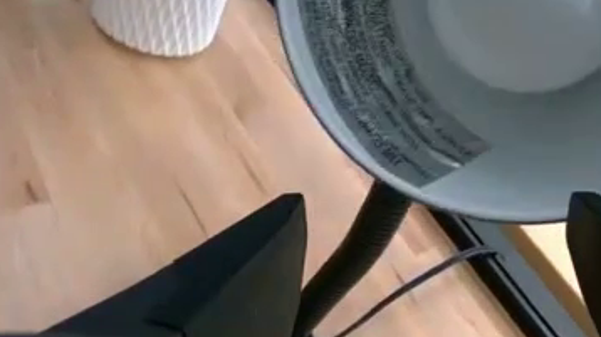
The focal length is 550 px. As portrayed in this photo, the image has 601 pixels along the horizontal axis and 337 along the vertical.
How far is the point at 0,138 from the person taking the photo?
0.439 meters

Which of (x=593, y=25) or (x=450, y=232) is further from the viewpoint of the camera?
(x=450, y=232)

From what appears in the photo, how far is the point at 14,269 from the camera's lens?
1.236ft

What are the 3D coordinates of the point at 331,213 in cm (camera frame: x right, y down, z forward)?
(3.0, 4.1, 50.6)

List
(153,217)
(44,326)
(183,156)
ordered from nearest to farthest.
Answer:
(44,326) < (153,217) < (183,156)

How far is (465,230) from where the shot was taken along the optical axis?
53.5 centimetres

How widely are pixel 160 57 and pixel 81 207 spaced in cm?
20.4

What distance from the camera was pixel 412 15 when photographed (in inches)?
6.76

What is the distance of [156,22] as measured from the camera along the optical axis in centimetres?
53.4

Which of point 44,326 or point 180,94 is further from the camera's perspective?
point 180,94

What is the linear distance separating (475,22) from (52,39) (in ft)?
1.528

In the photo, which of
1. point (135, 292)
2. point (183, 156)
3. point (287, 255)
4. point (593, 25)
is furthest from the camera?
point (183, 156)

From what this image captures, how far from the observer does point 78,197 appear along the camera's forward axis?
428 mm

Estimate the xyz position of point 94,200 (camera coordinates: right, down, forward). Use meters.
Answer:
(-0.148, 0.022, 0.430)

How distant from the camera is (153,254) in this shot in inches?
16.40

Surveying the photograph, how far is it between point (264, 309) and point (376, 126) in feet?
0.273

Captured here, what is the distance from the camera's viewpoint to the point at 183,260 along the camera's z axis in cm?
8.1

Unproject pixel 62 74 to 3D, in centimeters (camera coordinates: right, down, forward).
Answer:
(-20.3, -8.3, 50.5)

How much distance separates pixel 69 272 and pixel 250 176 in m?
0.167

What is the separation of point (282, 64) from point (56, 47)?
9.11 inches

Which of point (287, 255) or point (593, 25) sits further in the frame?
point (593, 25)

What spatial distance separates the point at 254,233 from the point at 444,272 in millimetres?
451

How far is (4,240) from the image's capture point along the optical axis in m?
0.387
